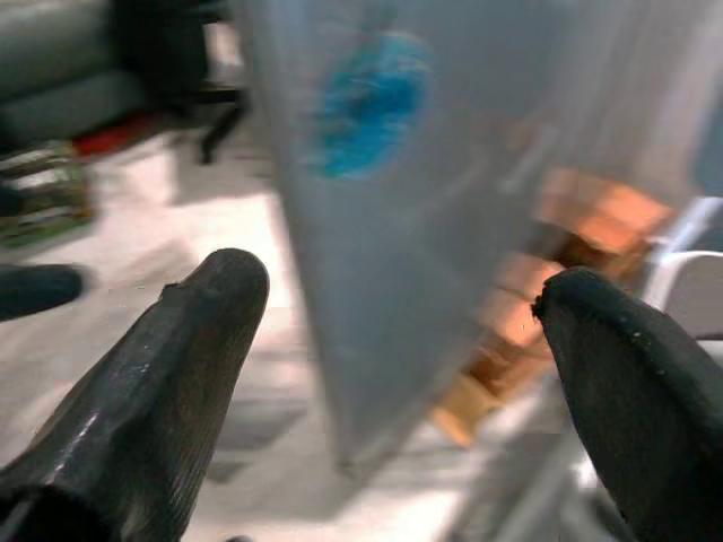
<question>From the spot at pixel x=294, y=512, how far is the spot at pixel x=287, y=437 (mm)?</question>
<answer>The distance is about 129 millimetres.</answer>
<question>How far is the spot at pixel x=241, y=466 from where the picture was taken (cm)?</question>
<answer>That's 84 centimetres.</answer>
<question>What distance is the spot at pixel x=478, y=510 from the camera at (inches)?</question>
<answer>Its depth is about 31 inches.</answer>
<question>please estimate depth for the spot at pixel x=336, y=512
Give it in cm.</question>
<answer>80 centimetres or so.</answer>
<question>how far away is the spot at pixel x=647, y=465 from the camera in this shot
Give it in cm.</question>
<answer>Close to 7 centimetres.</answer>
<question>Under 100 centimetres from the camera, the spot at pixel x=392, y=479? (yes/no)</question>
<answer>yes</answer>
